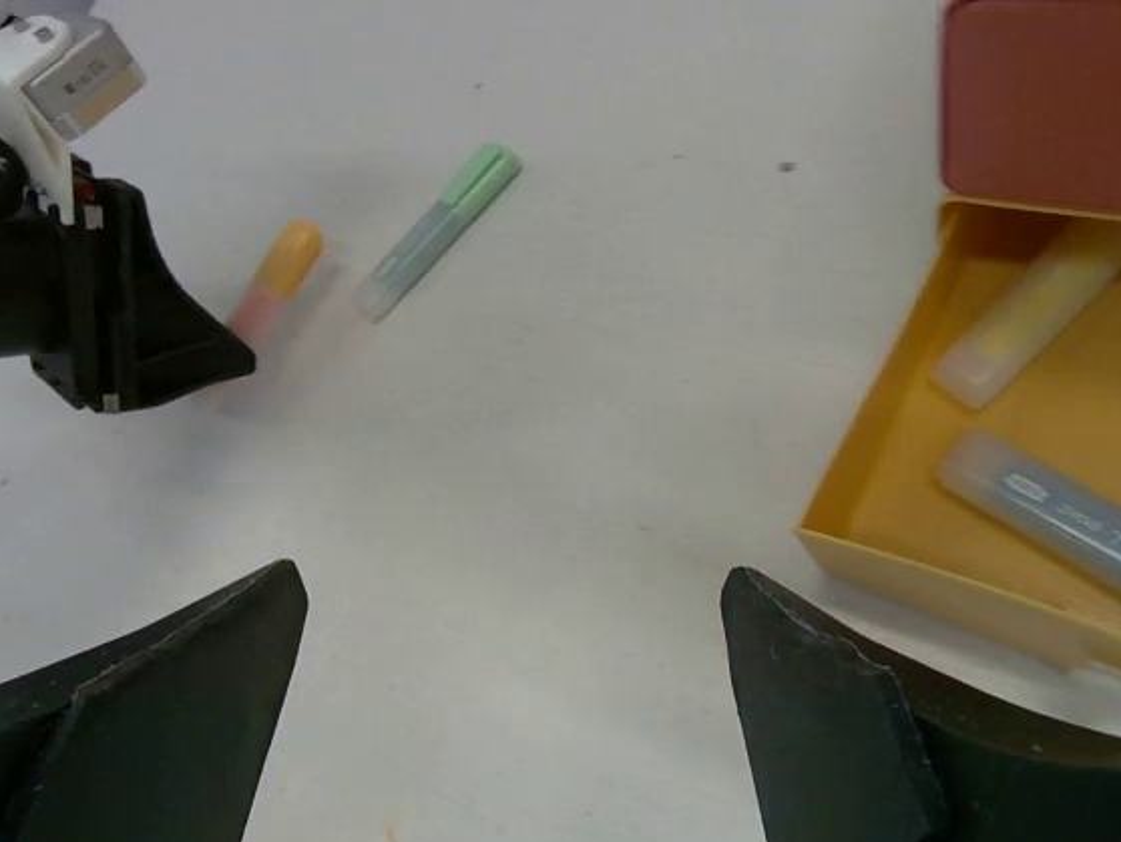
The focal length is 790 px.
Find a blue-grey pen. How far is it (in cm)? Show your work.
Position in the image: (1067, 527)
Opposite edges: (1060, 555), (1096, 494)
Size in the image = √((1096 − 1060)² + (555 − 494)²) = 71 px
Actual size ≈ 2.2 cm
Depth = focal length × actual size ÷ size in the image = 790 × 2.2 ÷ 71 = 24.5 cm
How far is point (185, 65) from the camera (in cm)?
62.3
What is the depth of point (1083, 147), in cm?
20.2
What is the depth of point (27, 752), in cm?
7.0
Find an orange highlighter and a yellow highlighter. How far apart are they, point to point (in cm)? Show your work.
Orange highlighter: pixel (278, 278), depth ≈ 42.2 cm
Yellow highlighter: pixel (1037, 310), depth ≈ 27.5 cm
Difference in the image plane ≈ 32.2 cm
Depth difference = 42.2 − 27.5 = 14.7 cm
Straight-line distance = √(difference in the image plane² + depth difference²) = √(32.2² + 14.7²) = 35.4 cm
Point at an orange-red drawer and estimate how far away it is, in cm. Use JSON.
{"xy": [1067, 103], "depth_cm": 19.3}
